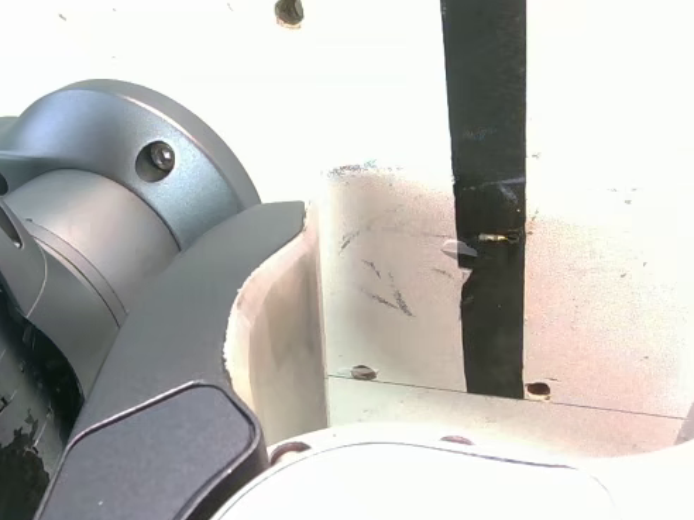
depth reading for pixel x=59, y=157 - 172 mm
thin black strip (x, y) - x=485, y=159
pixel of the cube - Not in this picture
